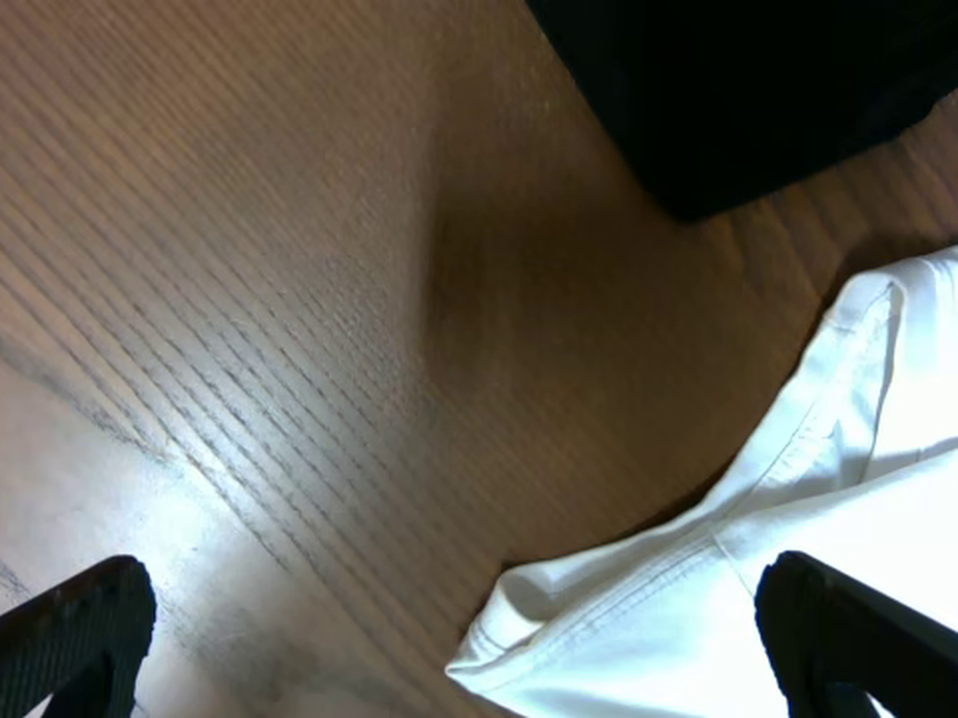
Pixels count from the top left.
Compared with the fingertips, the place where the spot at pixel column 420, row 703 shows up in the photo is lower.
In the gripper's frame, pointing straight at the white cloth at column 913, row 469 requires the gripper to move down.
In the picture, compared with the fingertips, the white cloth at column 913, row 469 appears higher.
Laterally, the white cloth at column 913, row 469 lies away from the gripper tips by 16cm to the right.
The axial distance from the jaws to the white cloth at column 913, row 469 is 11cm.
